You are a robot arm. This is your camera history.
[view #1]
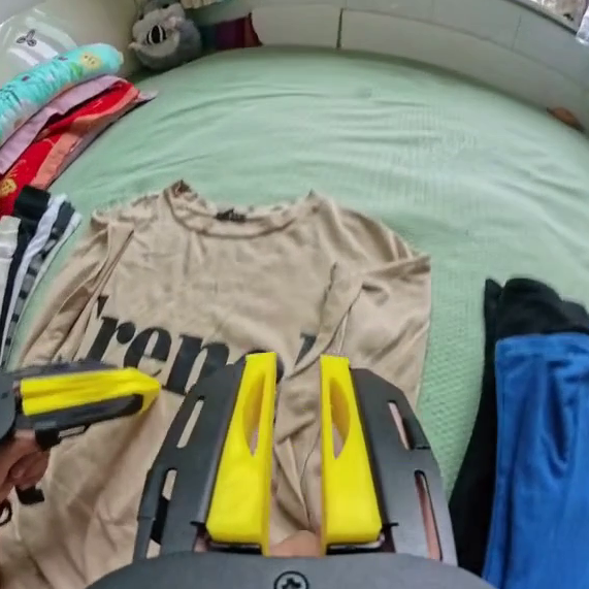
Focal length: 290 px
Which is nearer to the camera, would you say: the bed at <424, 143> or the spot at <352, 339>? spot at <352, 339>
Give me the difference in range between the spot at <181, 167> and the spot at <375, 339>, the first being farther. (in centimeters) 20
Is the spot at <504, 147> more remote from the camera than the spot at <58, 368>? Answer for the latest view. Yes
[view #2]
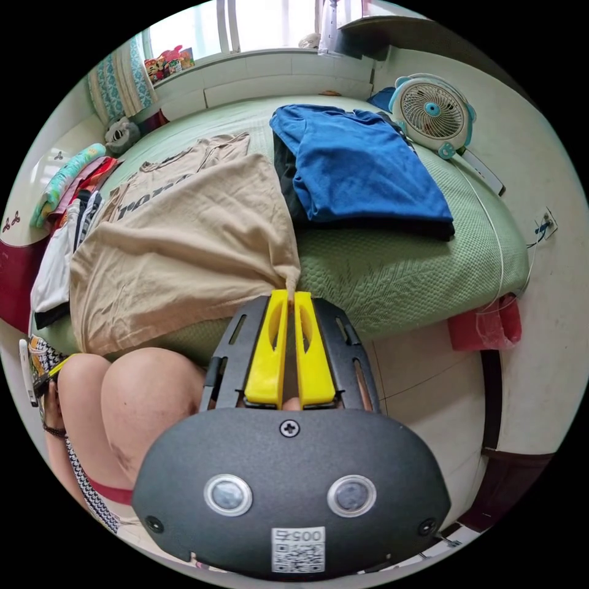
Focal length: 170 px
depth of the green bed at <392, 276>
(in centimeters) 20
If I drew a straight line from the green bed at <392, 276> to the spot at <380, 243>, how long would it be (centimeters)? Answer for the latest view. 4
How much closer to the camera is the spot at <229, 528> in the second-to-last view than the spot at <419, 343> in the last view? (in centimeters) 60
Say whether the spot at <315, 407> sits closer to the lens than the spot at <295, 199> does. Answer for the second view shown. Yes
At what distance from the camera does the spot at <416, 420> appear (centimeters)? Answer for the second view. 52
